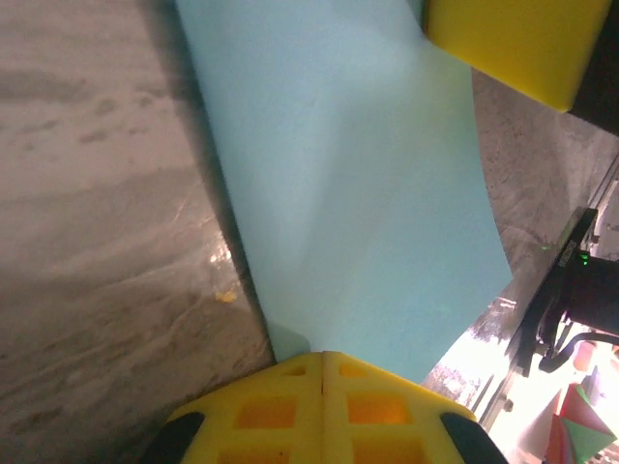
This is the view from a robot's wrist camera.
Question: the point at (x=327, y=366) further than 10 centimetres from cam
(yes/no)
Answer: no

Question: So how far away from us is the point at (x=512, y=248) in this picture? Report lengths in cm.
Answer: 20.9 centimetres

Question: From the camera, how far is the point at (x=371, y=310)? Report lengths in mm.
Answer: 107 millimetres

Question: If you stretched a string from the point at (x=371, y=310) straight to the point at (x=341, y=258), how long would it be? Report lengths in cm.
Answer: 2.4 centimetres

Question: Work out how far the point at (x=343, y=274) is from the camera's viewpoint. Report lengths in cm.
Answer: 9.4 centimetres

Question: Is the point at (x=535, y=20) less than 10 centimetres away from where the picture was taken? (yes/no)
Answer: yes

